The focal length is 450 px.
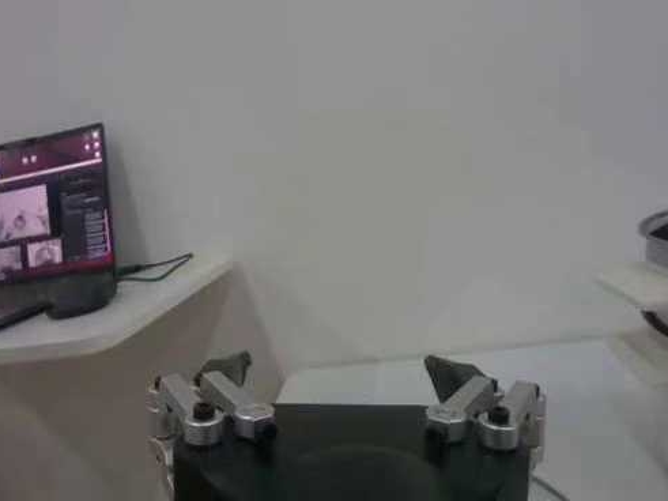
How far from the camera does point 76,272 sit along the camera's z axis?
717 millimetres

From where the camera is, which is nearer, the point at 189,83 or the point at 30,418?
the point at 189,83

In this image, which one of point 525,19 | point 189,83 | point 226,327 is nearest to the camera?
point 525,19

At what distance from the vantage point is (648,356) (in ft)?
1.159

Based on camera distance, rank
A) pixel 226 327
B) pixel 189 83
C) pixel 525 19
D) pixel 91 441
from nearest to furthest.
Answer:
pixel 525 19
pixel 189 83
pixel 226 327
pixel 91 441

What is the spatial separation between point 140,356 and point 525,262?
676mm

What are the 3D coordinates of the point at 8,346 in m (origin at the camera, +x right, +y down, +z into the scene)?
(-0.316, 0.093, 0.422)

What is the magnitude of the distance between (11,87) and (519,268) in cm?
90.0

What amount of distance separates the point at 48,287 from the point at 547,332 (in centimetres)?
74.4

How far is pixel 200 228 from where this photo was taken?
2.456 feet

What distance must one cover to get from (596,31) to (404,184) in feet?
1.062

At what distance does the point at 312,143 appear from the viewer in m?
0.696

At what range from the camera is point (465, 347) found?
0.711 meters

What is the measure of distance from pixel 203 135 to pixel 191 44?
141 mm

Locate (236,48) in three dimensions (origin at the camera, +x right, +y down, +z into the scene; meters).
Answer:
(-0.152, -0.312, 0.688)

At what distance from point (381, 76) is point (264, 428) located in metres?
0.602

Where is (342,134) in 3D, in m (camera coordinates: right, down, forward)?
(0.012, -0.177, 0.686)

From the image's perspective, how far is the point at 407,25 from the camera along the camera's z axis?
2.114ft

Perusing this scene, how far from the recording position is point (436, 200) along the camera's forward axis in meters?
0.682

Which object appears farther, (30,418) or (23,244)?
(30,418)

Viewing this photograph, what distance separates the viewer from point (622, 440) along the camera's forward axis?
1.494 feet

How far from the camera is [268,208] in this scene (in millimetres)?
724

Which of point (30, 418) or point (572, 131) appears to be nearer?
point (572, 131)
